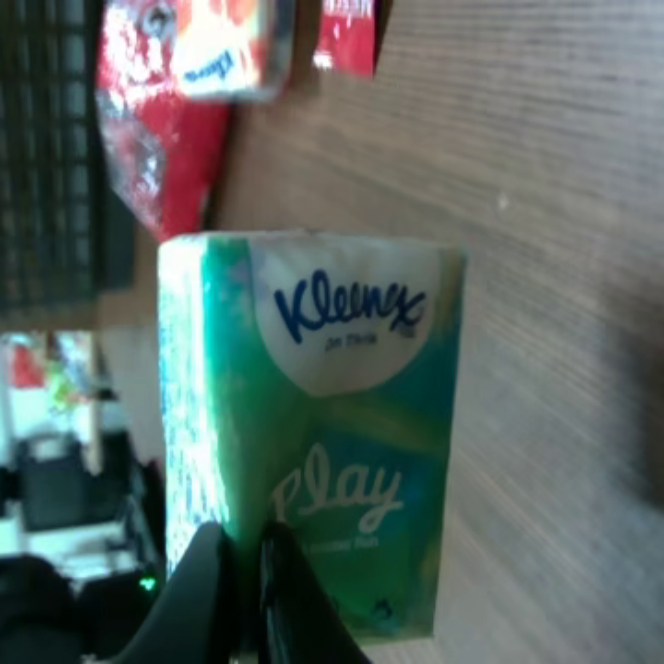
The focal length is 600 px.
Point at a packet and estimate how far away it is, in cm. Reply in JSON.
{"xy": [310, 320], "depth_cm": 8.5}
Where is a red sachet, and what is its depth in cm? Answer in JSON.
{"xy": [343, 54], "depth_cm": 19.9}
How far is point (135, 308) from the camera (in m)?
0.63
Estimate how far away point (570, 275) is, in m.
0.13
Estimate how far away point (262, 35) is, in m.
0.22
